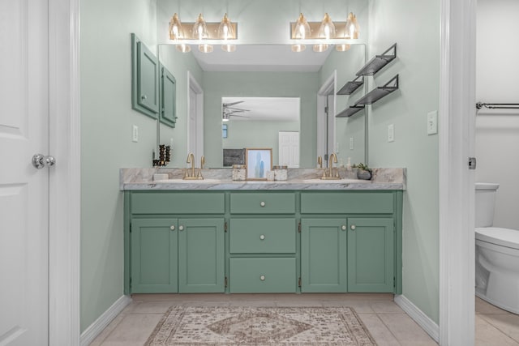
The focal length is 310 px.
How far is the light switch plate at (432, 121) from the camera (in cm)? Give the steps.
Edge pixels: (432, 111), (432, 134)
Real span ≈ 12.4 cm
Span in pixels = 134 - 111 = 23 px
Depth = focal length · real span / span in pixels = 310 · 12.4 / 23 = 167.1 cm
